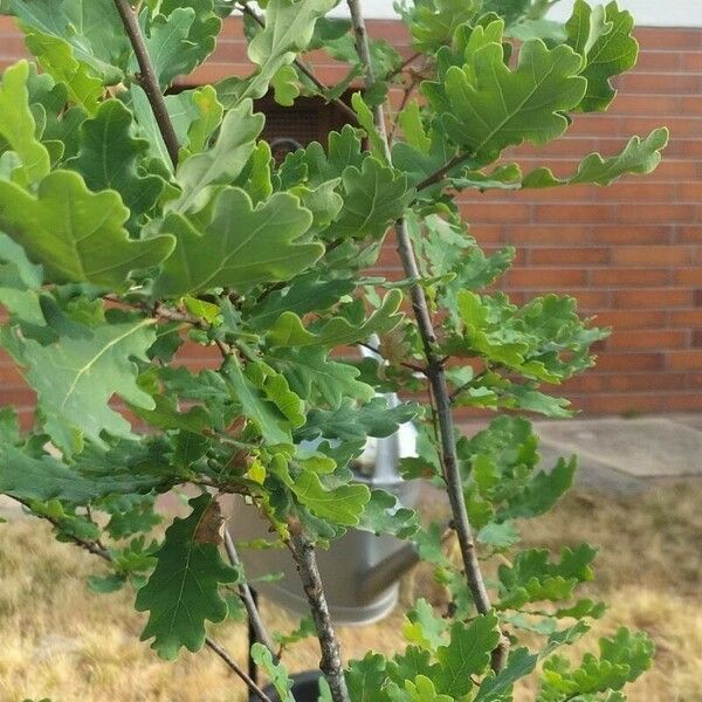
The green oak leaf seen at column 185, row 583 is at a depth of 111 centimeters.
The gray metal object is at a depth of 212 centimeters.
The camera's distance to point column 26, row 580 comes out to 224 centimeters.
From the lens, point column 446, row 28 is about 121 centimeters away.
In this photo, of point column 346, row 545 and point column 374, row 96, the one closer to the camera is point column 374, row 96.
